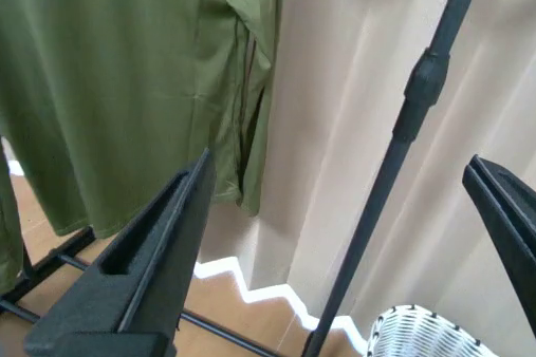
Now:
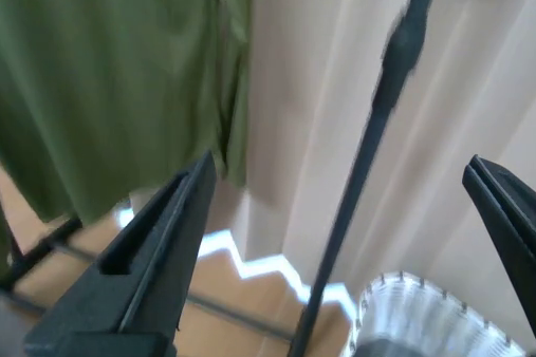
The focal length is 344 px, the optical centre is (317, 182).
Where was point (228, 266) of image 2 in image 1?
[233, 290]
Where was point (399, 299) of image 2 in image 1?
[410, 329]
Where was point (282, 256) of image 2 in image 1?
[288, 285]
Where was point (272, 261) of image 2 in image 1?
[277, 289]
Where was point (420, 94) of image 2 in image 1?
[435, 126]
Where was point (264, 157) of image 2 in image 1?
[277, 181]
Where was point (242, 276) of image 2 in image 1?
[246, 301]
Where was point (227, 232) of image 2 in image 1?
[234, 259]
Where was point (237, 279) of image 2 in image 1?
[241, 303]
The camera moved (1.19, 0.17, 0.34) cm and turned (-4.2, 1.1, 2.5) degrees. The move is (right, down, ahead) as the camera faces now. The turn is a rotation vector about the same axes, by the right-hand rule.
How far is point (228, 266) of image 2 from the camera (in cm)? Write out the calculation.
Match in image 1: (233, 290)
Lens distortion: small
Without the rotation = (233, 290) rotated by (4.2, -1.1, -2.5) degrees = (232, 267)
Parallax in x = 232 - 228 = 4 px, too small to triangulate
Depth by eye ~ 94.2 cm
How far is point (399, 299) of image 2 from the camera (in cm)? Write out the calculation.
Match in image 1: (410, 329)
Lens distortion: small
Without the rotation = (410, 329) rotated by (4.2, -1.1, -2.5) degrees = (406, 296)
Parallax in x = 406 - 399 = 7 px, too small to triangulate
Depth by eye ~ 55.2 cm
